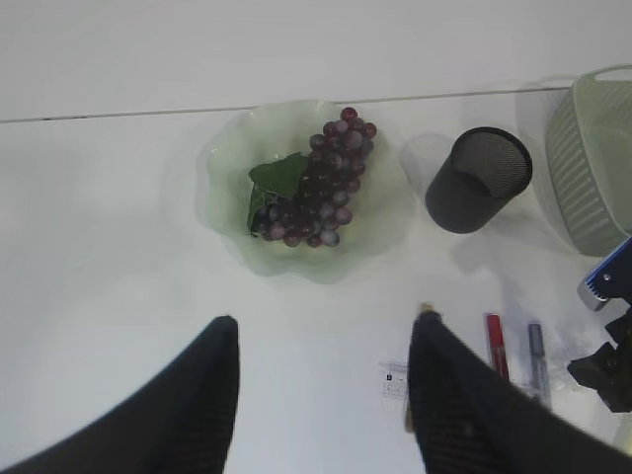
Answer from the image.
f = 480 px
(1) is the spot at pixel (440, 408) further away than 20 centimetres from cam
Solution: No.
